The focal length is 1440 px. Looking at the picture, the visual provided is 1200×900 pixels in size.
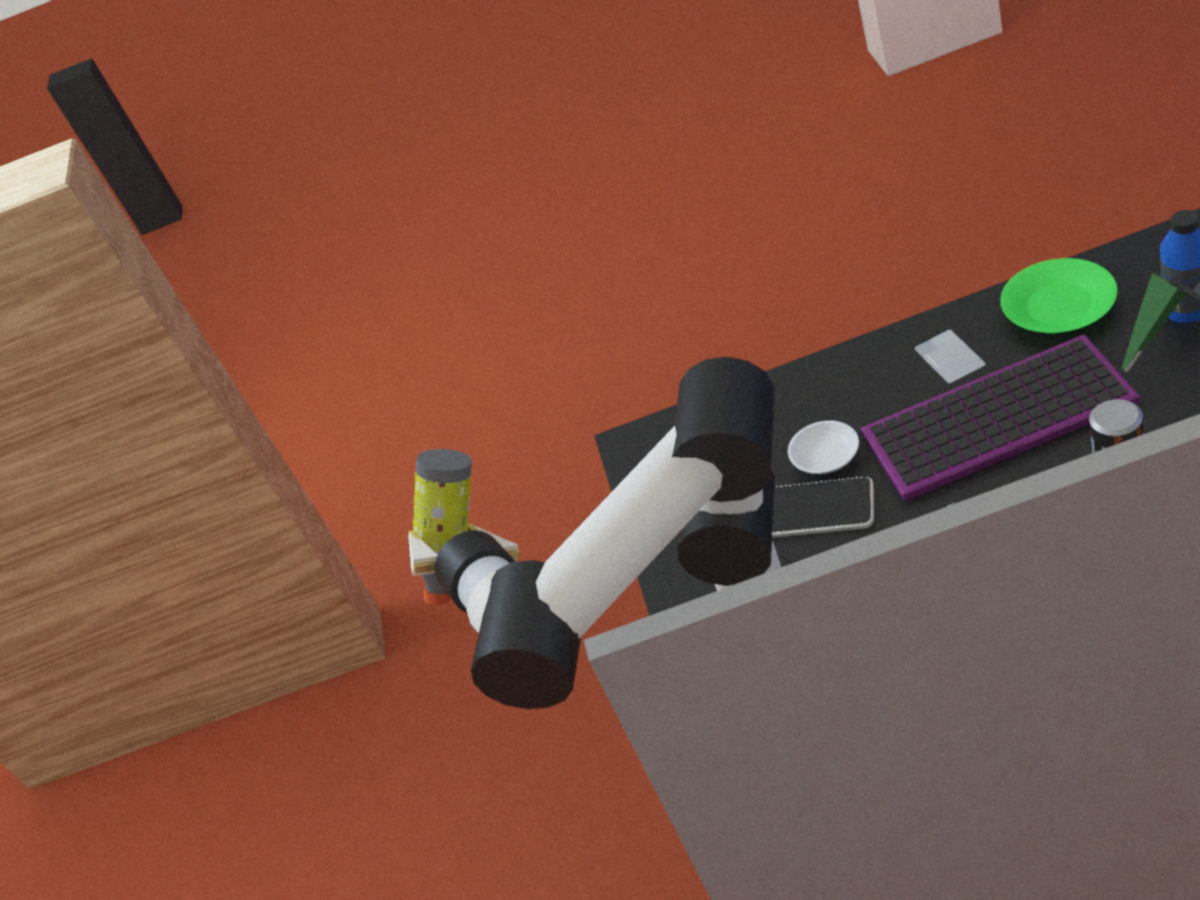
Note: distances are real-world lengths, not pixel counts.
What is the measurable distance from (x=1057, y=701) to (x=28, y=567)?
1755 millimetres

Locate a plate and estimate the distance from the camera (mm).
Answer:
(1058, 295), 1865 mm

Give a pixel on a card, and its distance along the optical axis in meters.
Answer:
(949, 356), 1.852 meters

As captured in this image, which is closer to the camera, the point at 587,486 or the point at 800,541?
the point at 800,541

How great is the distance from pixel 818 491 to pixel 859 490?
0.164 ft

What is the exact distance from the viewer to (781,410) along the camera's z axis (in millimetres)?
1877

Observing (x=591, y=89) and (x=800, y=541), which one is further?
(x=591, y=89)

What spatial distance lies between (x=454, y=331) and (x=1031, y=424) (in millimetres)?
1829

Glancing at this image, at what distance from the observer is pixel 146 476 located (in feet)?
7.492

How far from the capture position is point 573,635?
138.3 centimetres

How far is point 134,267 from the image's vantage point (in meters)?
2.083

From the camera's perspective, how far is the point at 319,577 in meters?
2.500

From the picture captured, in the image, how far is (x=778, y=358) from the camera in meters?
2.920

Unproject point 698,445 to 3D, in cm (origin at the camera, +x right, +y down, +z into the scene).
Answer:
(9.4, -0.4, 138.4)

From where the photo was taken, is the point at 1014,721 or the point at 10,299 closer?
the point at 1014,721

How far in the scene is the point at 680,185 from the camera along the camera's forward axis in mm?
3450

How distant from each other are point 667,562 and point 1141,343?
2.030 ft

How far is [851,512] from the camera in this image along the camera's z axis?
1.709 metres

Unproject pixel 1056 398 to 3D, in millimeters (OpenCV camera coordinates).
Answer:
(546, -62, 1726)
